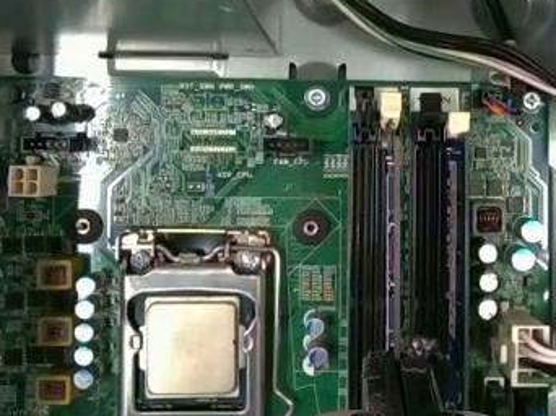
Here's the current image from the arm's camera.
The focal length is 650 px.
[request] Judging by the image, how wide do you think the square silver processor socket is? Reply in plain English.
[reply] Around 3.1 cm, I'd say.
